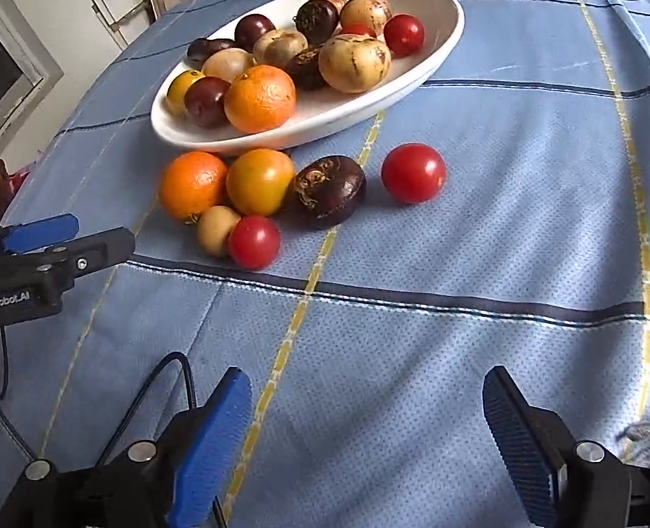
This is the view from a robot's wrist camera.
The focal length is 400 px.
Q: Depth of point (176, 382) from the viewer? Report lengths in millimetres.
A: 191 mm
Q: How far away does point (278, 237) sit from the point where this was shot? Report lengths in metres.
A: 0.203 m
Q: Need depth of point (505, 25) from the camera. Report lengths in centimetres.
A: 26.5 cm
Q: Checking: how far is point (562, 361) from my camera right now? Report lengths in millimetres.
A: 132 mm
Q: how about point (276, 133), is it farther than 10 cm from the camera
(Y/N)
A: Y
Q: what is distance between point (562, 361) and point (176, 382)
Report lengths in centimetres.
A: 18.3 cm
